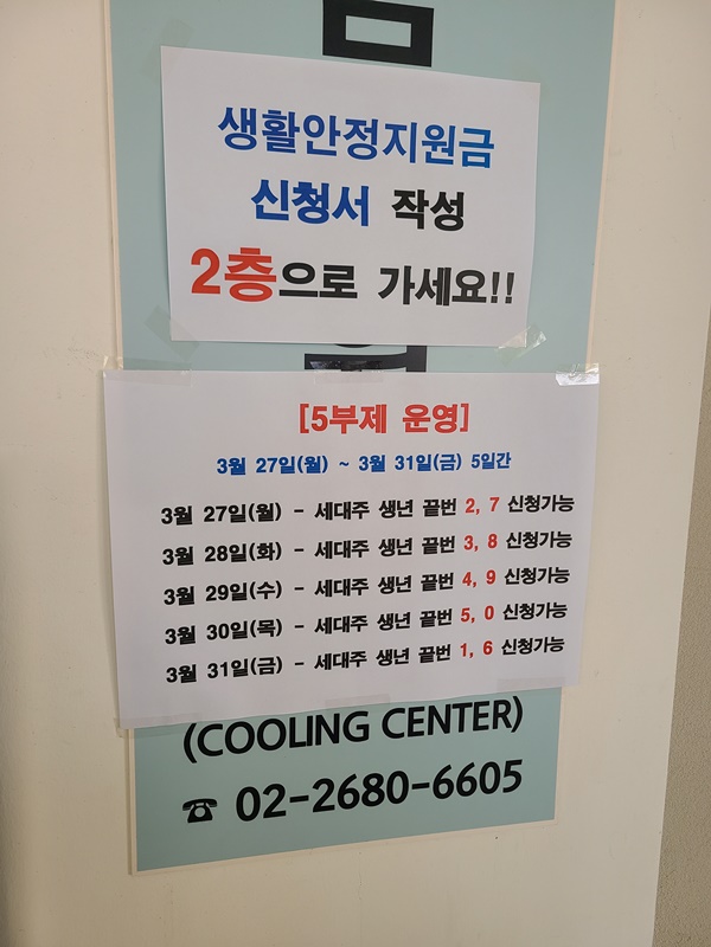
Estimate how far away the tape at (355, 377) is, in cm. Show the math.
Edges: (305, 373), (393, 372)
True span ≈ 7.2 cm
Span in pixels = √((393 - 305)² + (373 - 372)²) = 88 px
Focal length ≈ 710 px
Depth = focal length × true span / span in pixels = 710 × 7.2 / 88 = 58.1 cm
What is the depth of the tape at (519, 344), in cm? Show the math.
Edges: (502, 359), (542, 330)
True span ≈ 4.2 cm
Span in pixels = √((542 - 502)² + (359 - 330)²) = 49 px
Depth = focal length × true span / span in pixels = 710 × 4.2 / 49 = 60.9 cm
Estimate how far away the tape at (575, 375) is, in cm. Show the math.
Edges: (555, 377), (599, 374)
True span ≈ 3.9 cm
Span in pixels = √((599 - 555)² + (377 - 374)²) = 44 px
Depth = focal length × true span / span in pixels = 710 × 3.9 / 44 = 62.9 cm
